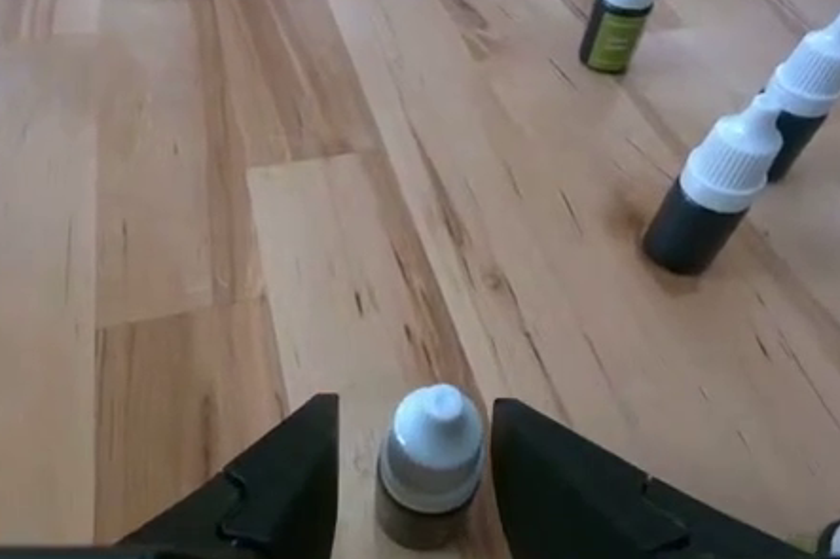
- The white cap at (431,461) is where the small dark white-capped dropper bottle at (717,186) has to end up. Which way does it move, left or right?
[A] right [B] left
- B
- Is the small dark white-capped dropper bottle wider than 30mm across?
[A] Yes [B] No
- B
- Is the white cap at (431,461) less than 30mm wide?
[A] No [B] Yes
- B
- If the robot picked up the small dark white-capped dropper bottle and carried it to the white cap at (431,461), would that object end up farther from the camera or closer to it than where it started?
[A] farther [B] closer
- B
